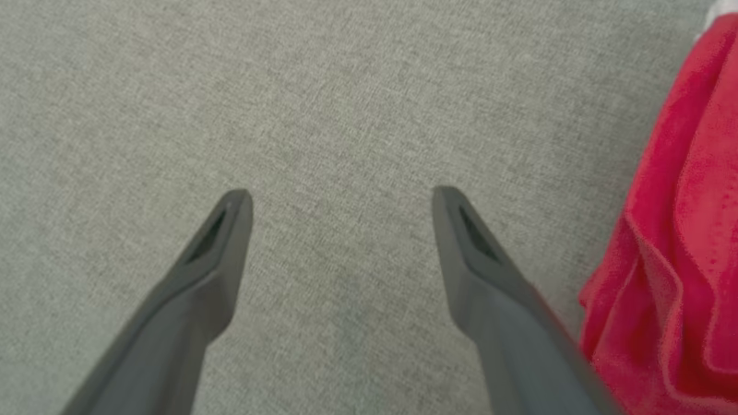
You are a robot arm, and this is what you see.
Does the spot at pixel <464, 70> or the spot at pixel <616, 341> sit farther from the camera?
The spot at pixel <464, 70>.

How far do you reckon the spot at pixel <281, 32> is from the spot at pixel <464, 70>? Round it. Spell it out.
Eight centimetres.

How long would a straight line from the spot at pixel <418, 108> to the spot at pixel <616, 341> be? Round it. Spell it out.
Ten centimetres.

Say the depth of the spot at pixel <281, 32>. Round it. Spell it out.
Nineteen centimetres.

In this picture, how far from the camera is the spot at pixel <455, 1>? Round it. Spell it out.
Eighteen centimetres.

